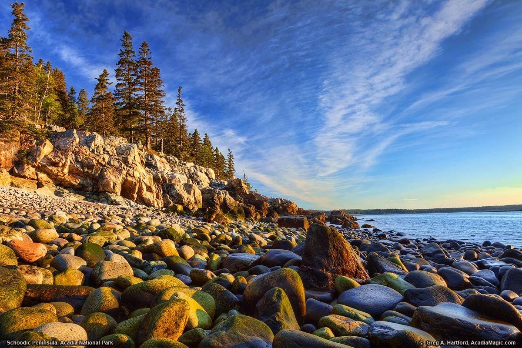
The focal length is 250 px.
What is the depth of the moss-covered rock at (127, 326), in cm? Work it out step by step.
Endpoints: (144, 314), (134, 340)
Physical size ≈ 29.5 cm
Size in pixels = √((144 − 134)² + (340 − 314)²) = 28 px
Distance = focal length × physical size / size in pixels = 250 × 29.5 / 28 = 263.4 cm
